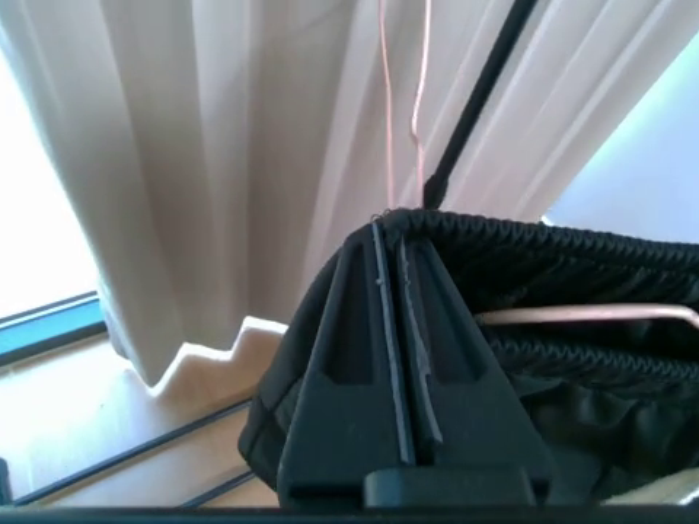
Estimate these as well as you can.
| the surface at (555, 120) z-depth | 37.6 inches. |
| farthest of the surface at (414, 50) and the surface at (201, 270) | The surface at (201, 270). |
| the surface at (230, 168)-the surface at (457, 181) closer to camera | The surface at (230, 168). |
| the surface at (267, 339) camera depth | 53.4 inches. |
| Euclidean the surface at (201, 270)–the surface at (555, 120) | 30.3 inches. |
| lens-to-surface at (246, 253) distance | 36.3 inches. |
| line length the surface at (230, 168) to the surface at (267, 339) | 28.8 inches. |
